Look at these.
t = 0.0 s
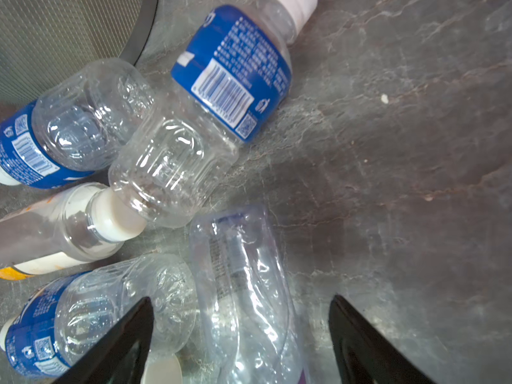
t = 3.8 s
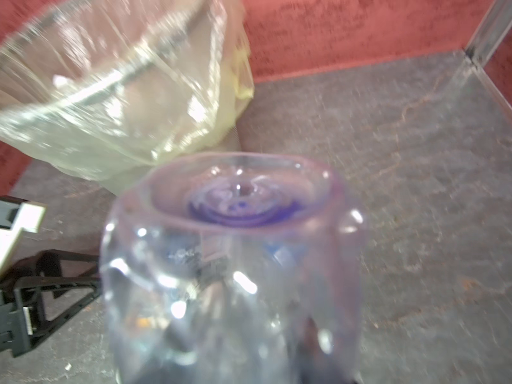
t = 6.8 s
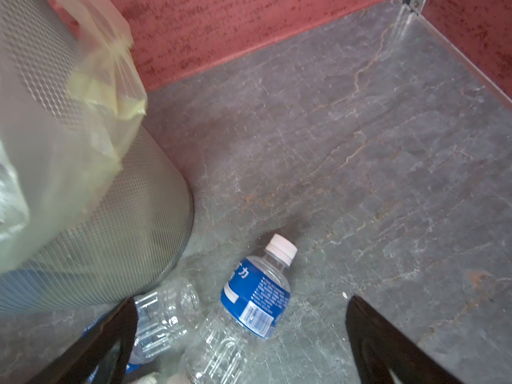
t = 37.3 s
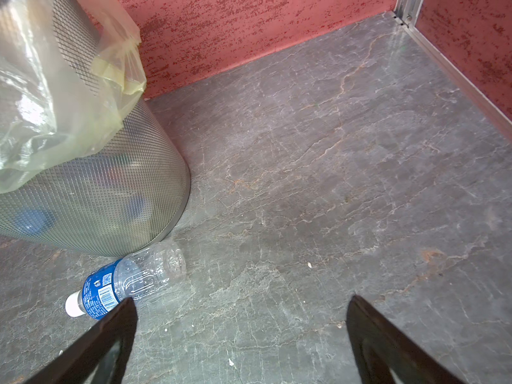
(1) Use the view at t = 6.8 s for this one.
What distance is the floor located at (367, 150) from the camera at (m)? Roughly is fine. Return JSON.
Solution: {"answer_m": 0.31}
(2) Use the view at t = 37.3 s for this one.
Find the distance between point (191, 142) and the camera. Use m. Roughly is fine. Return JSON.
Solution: {"answer_m": 0.42}
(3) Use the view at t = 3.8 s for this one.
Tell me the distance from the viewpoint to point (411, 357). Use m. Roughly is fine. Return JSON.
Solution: {"answer_m": 0.27}
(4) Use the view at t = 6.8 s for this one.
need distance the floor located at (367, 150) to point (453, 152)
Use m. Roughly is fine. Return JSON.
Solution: {"answer_m": 0.10}
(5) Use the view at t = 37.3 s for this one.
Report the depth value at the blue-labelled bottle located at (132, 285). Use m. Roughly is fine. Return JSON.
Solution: {"answer_m": 0.26}
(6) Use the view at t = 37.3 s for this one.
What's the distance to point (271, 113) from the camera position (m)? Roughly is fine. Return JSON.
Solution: {"answer_m": 0.41}
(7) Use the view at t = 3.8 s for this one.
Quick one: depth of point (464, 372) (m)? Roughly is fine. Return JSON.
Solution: {"answer_m": 0.26}
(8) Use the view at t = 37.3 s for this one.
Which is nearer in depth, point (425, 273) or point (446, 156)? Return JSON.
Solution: {"answer": "point (425, 273)"}
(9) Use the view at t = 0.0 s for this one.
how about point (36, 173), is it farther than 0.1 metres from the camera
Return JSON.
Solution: {"answer": true}
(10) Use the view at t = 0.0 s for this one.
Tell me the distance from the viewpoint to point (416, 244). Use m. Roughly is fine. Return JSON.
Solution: {"answer_m": 0.14}
